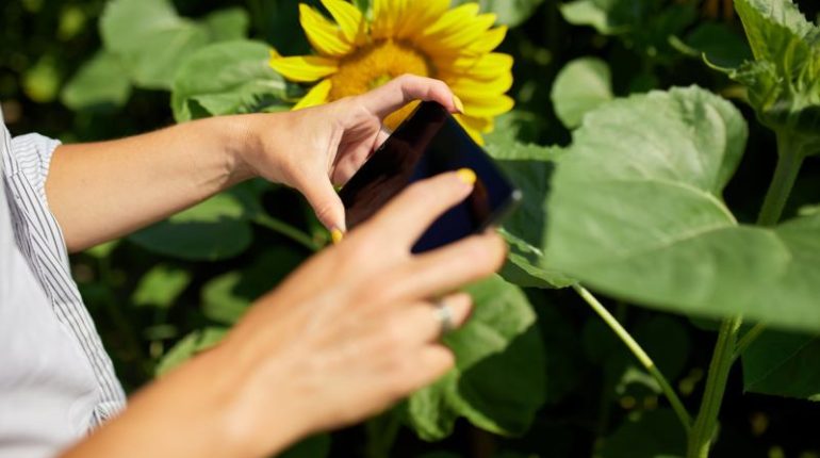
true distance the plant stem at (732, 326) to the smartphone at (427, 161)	25.1 cm
